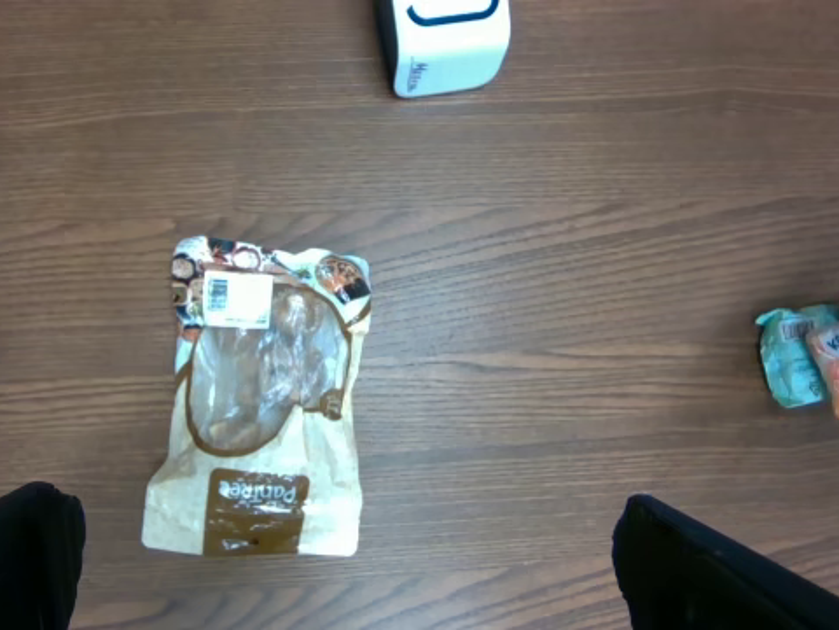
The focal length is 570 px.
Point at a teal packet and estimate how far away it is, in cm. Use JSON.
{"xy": [796, 385], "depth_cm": 44.5}
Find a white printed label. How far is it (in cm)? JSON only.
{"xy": [236, 291], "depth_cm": 41.0}
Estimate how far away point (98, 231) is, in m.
0.441
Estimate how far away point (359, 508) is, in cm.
42.3
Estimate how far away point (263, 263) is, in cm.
42.1
